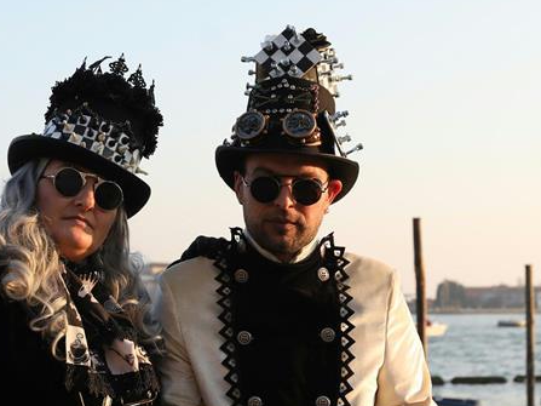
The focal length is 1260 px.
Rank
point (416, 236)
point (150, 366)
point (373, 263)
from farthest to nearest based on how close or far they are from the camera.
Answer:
point (416, 236)
point (373, 263)
point (150, 366)

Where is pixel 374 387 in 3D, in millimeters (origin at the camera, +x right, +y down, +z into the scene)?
(243, 430, 2945)

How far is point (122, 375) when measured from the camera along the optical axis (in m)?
2.52

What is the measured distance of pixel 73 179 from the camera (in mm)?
2513

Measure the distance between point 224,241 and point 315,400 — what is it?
0.48 metres

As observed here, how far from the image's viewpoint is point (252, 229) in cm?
298

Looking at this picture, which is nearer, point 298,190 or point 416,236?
point 298,190

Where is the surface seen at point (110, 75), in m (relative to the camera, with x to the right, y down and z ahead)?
(-0.34, -0.27, 2.69)

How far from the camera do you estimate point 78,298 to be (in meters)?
2.56

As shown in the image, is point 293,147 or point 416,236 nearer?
point 293,147

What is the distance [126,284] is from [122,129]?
33 centimetres

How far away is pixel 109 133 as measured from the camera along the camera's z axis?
2609 mm

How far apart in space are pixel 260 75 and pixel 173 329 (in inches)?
25.6

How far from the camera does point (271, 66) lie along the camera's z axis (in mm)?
3055

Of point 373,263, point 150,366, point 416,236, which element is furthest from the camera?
point 416,236

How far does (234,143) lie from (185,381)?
1.87 ft

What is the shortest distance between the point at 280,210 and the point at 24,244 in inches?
27.1

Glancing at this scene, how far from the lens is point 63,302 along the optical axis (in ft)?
8.03

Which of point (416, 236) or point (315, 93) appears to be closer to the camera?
point (315, 93)

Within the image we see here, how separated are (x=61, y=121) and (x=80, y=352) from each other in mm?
503

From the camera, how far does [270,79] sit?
119 inches

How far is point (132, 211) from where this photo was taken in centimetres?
276

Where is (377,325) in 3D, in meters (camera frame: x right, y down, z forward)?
(0.25, 0.29, 2.99)
